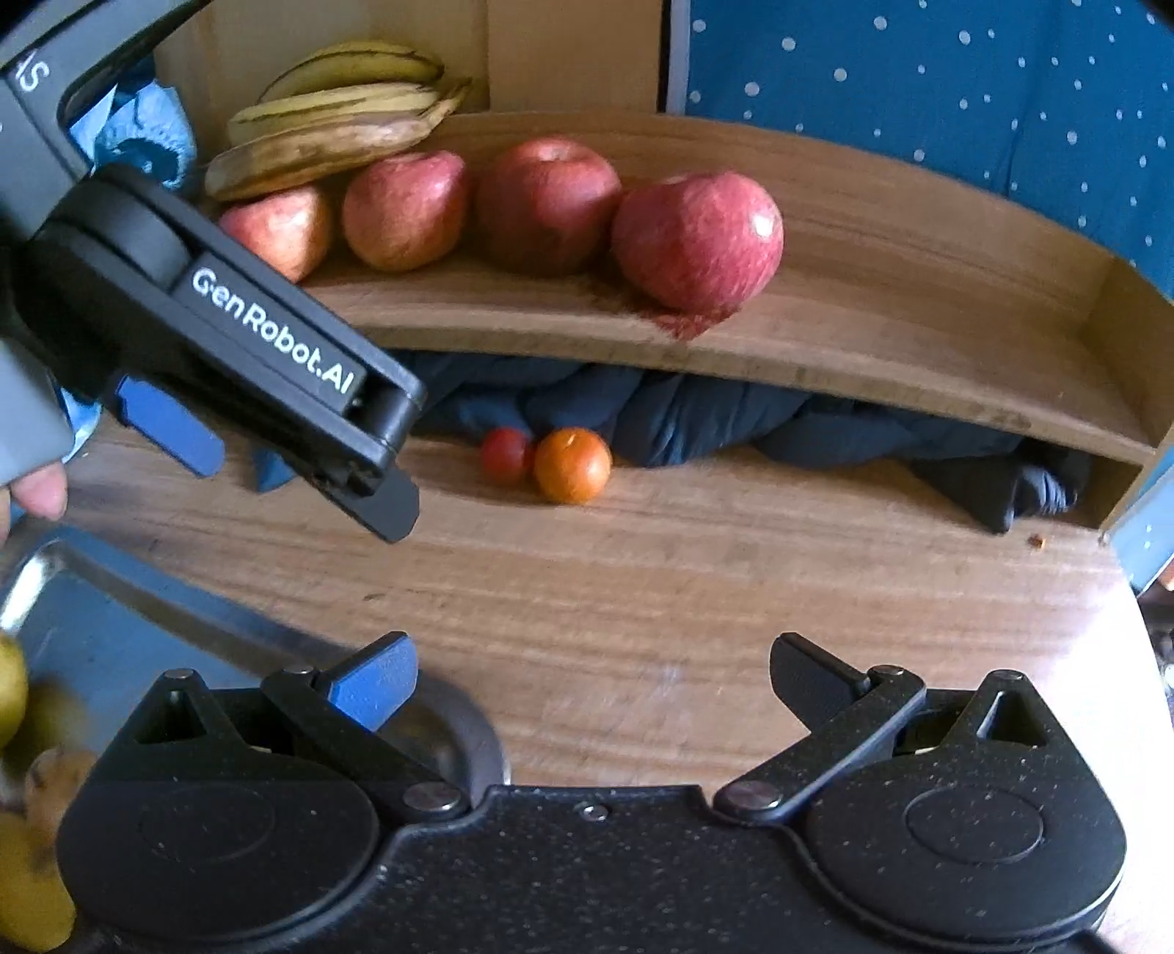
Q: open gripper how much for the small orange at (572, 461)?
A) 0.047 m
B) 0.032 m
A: B
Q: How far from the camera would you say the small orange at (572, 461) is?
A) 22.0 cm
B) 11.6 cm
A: A
